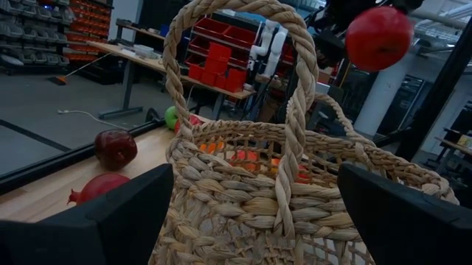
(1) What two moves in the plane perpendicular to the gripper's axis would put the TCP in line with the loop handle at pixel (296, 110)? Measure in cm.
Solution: 2.2 right, 2.3 up
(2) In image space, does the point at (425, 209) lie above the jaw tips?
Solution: no
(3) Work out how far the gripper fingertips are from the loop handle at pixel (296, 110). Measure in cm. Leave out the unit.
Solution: 4.6
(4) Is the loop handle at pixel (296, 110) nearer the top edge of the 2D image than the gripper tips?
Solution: yes
